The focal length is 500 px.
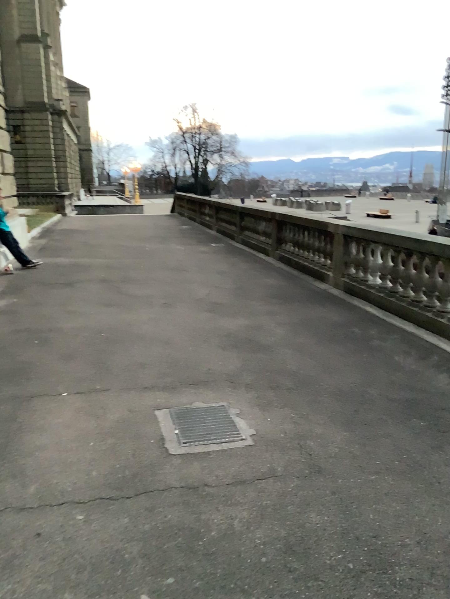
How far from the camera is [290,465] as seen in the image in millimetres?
3033

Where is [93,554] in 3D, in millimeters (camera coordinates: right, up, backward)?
(-598, -1204, -2291)

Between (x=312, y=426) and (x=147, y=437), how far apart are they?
3.78 ft

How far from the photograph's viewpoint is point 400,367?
4.68m

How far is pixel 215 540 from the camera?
7.85ft

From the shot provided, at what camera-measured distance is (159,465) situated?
3.00 metres

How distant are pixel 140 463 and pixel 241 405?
3.46 feet

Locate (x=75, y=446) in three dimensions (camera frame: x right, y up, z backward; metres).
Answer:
(-0.95, -0.98, -3.17)

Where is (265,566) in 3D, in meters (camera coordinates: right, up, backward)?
(0.18, -1.24, -2.26)

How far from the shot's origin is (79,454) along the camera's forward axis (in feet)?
10.2

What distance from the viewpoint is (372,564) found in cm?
229

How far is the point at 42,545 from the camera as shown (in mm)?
2334

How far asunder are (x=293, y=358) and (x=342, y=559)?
2584 mm

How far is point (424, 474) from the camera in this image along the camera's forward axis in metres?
2.98

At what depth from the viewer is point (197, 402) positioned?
3.85m

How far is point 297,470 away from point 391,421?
3.38 ft
